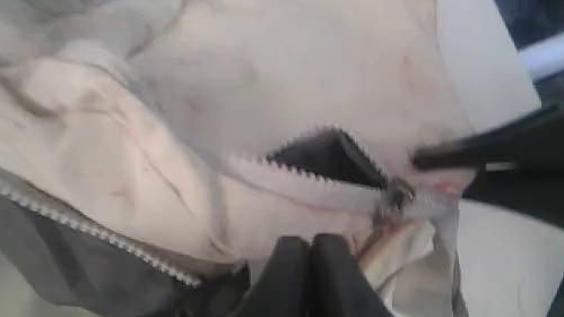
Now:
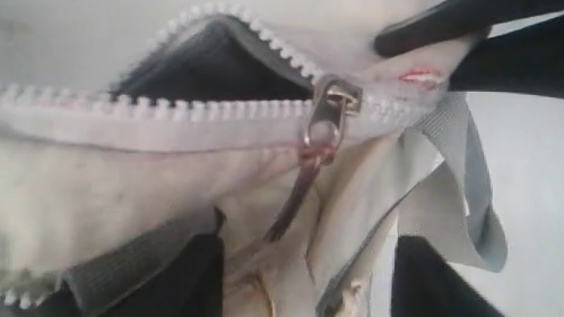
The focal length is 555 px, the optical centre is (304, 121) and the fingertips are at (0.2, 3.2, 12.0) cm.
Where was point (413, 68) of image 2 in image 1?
[442, 181]
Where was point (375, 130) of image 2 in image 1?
[415, 217]
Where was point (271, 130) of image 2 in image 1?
[363, 204]
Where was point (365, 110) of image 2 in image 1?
[416, 203]
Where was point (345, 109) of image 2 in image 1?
[406, 200]
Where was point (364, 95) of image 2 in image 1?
[416, 194]
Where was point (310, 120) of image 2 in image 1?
[385, 203]
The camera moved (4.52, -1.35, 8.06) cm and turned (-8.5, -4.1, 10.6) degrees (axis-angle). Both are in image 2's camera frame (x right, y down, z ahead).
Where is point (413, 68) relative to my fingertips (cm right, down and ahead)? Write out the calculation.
Same point in image 1: (442, 181)
Lens distortion: small
With the camera's turn undone = (442, 181) rotated by (8.5, 4.1, -10.6) degrees = (486, 69)
Shift in x = 486 − 413 = 73 px
Pixels from centre = 486 − 304 = 182 px
Depth = (focal length × move right − pixels from centre × move ahead) ÷ shift = (555 × 4.52 − 182 × 8.06) ÷ 73 = (2508.6 − 1466.92) ÷ 73 = 1041.68 ÷ 73 = 14.3 cm
Right of the camera = (x − centre x) × depth ÷ focal length = (413 − 304) × 14.3 ÷ 555 = 2.8 cm
Down from the camera = (y − centre y) × depth ÷ focal length = (68 − 121) × 14.3 ÷ 555 = -1.4 cm
From the fingertips = (right, down, depth) − fingertips = (2.8, -1.4, 14.3) − (0.2, 3.2, 12.0) = (2.6, -4.6, 2.3) cm
Between the fingers? no
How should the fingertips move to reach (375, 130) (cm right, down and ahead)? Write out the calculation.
Same point in image 1: (415, 217)
Lens distortion: small
With the camera's turn undone = (415, 217) rotated by (8.5, 4.1, -10.6) degrees = (464, 109)
Shift in x = 464 − 375 = 89 px
Pixels from centre = 464 − 304 = 160 px
Depth = (focal length × move right − pixels from centre × move ahead) ÷ shift = (555 × 4.52 − 160 × 8.06) ÷ 89 = (2508.6 − 1289.6) ÷ 89 = 1219 ÷ 89 = 13.7 cm
Right of the camera = (x − centre x) × depth ÷ focal length = (375 − 304) × 13.7 ÷ 555 = 1.8 cm
Down from the camera = (y − centre y) × depth ÷ focal length = (130 − 121) × 13.7 ÷ 555 = 0.2 cm
From the fingertips = (right, down, depth) − fingertips = (1.8, 0.2, 13.7) − (0.2, 3.2, 12.0) = (1.6, -3.0, 1.7) cm
Between the fingers? no
